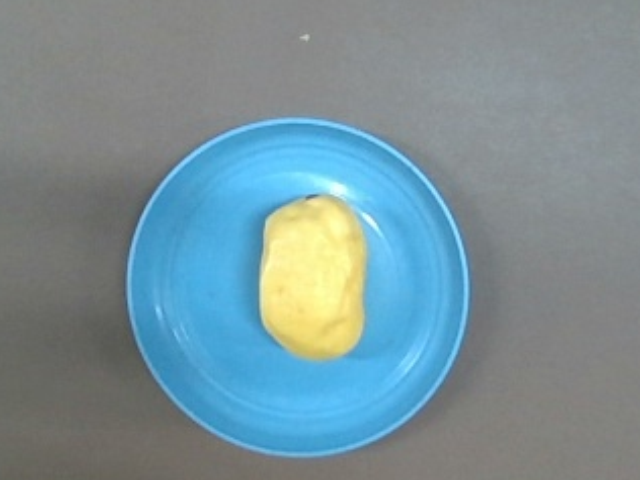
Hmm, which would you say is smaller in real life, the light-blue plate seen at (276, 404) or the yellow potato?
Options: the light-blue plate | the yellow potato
the yellow potato
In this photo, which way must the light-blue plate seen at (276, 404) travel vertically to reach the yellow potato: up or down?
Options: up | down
up
